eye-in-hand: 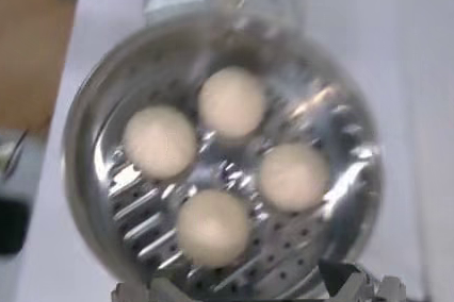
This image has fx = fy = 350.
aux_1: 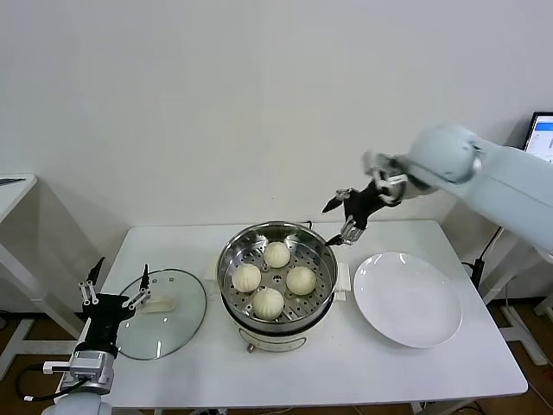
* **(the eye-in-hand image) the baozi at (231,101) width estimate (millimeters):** 75
